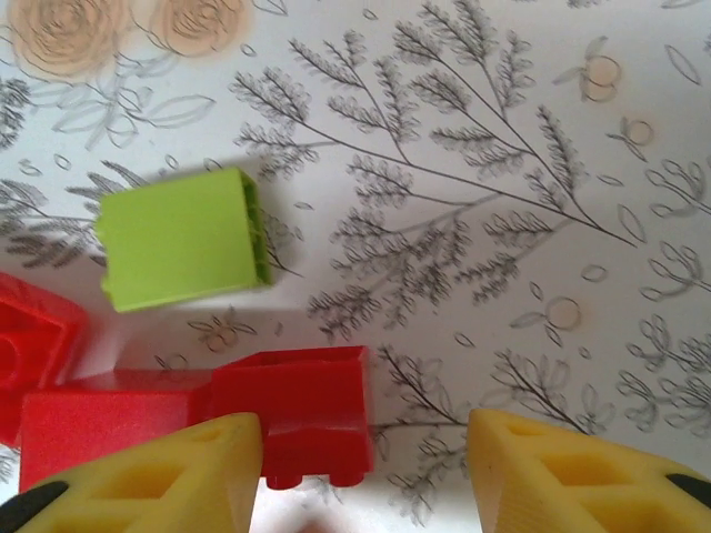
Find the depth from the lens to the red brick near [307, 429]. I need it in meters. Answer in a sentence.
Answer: From where the picture was taken, the red brick near [307, 429] is about 0.091 meters away.
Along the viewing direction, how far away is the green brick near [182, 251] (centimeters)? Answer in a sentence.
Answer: From the lens, the green brick near [182, 251] is about 10.9 centimeters away.
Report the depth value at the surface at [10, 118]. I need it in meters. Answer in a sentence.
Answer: The distance from the camera to the surface at [10, 118] is 0.133 meters.
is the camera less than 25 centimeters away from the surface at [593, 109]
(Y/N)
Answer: Y
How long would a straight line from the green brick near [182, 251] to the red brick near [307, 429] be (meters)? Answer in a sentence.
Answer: The segment joining the green brick near [182, 251] and the red brick near [307, 429] has a length of 0.054 meters.
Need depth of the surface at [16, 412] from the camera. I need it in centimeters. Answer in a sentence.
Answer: Seen from the camera, the surface at [16, 412] lies at a depth of 10.8 centimeters.
